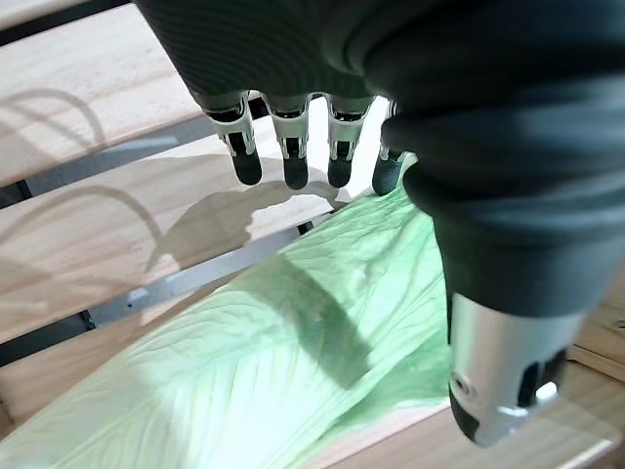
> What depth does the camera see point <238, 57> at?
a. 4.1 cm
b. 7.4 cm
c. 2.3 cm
b.
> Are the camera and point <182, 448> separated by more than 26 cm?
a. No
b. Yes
a.
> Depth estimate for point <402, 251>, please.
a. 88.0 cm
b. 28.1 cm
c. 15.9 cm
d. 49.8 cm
c.
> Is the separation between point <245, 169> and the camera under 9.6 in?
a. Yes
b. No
a.
